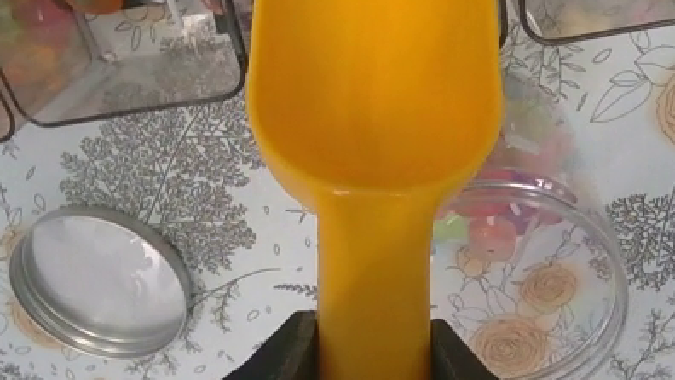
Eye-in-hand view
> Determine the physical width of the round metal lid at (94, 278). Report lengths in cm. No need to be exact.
Approximately 9 cm
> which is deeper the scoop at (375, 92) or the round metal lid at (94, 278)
The round metal lid
